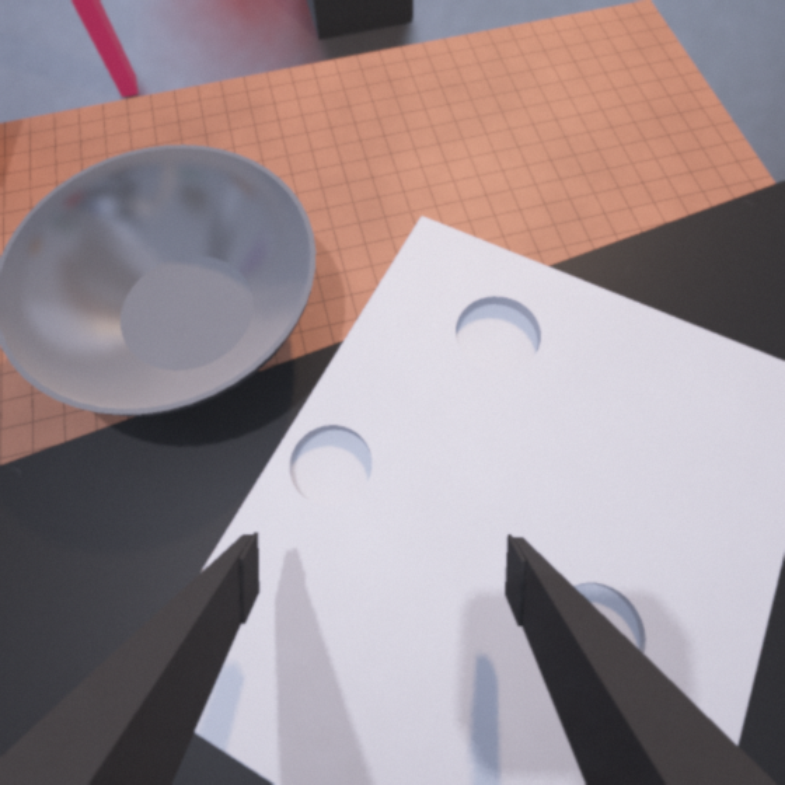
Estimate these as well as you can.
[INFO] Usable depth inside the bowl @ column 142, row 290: 3.4 centimeters
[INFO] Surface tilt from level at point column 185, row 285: 0°
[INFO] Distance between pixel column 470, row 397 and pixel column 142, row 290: 15.8 centimeters
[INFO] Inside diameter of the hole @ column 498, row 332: 3.2 centimeters
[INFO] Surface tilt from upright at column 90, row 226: 42°
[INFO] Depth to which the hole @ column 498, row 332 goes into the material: 0.6 centimeters
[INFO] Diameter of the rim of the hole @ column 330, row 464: 2.8 centimeters
